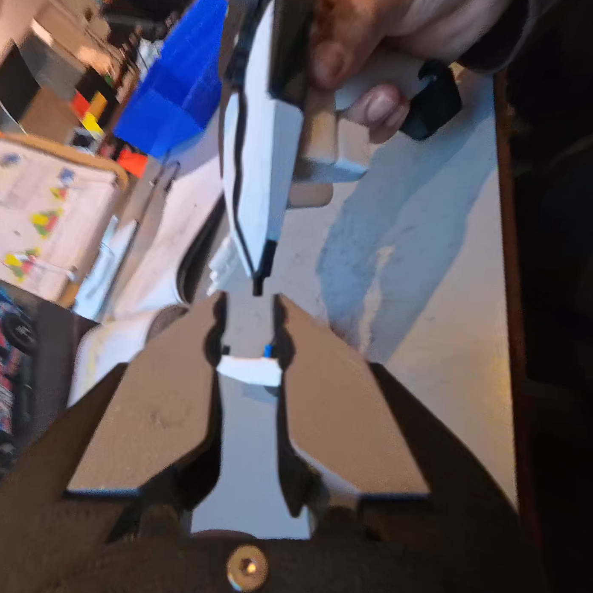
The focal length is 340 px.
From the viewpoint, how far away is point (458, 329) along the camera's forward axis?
0.172 metres

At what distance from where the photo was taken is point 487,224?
0.190 meters

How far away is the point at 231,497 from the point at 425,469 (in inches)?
6.96

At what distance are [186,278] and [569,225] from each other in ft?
1.120

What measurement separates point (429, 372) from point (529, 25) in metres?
0.177

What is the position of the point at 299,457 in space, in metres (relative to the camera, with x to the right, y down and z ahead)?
(0.000, 0.033, 0.068)

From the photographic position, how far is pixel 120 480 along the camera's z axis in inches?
2.29

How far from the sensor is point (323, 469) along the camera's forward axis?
6.6cm

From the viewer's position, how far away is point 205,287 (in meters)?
0.356

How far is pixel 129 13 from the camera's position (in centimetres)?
93.5

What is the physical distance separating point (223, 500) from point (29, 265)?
51.7 cm

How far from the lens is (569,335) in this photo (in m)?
0.262

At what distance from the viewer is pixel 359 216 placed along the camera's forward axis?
25.4 centimetres

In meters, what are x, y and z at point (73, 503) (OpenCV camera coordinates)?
(-0.040, 0.037, 0.053)

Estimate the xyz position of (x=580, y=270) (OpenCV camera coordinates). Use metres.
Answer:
(0.181, -0.014, 0.256)

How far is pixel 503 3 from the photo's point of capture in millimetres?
192

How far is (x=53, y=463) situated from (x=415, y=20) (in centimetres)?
22.0

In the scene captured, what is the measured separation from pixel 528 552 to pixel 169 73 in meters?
1.013
